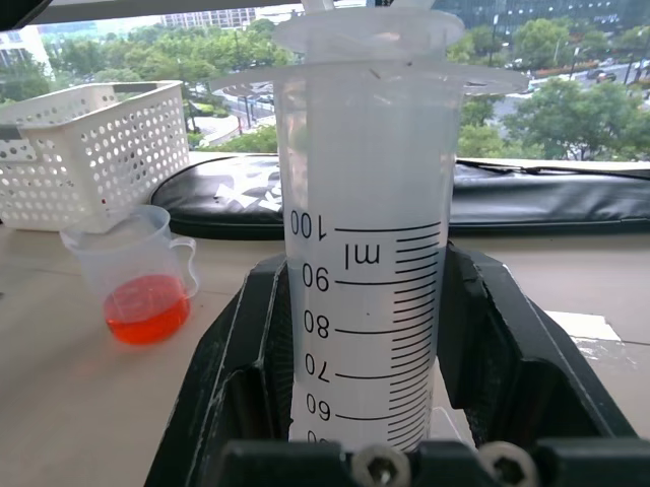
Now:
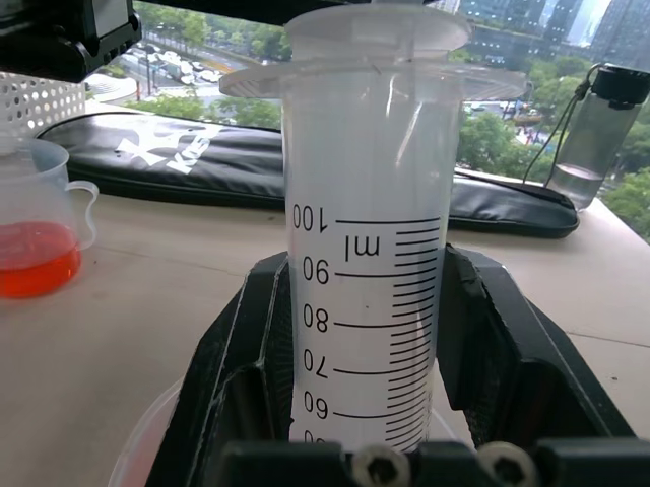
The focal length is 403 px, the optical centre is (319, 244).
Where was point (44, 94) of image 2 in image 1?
[155, 155]
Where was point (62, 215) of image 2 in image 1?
[170, 269]
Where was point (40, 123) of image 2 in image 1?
[154, 180]
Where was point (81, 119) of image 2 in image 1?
[186, 171]
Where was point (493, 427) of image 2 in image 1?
on the gripper
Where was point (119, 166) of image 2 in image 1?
[218, 212]
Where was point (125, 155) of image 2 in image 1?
[222, 200]
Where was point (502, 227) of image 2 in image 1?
[627, 227]
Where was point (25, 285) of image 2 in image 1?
[147, 333]
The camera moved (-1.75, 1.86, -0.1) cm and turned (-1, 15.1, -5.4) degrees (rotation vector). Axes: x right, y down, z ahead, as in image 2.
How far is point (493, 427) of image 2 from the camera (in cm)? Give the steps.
Same point in image 1: it moves with the camera, so can't triangulate
Estimated depth: about 6.6 cm
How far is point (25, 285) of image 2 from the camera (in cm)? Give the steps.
Same point in image 1: (147, 333)
Lens distortion: small
Without the rotation = (147, 333) rotated by (1, -15.1, 5.4) degrees = (-6, 315)
Disparity in x = -6 - 25 = -31 px
Pixels from centre = -6 - 319 = -325 px
Depth = (focal length * move right - pixels from centre * move ahead) / disparity = (403 * (-1.75) - (-325) * (-0.1)) / (-31) = (-705.25 - 32.5) / (-31) = -737.75 / (-31) = 23.8 cm
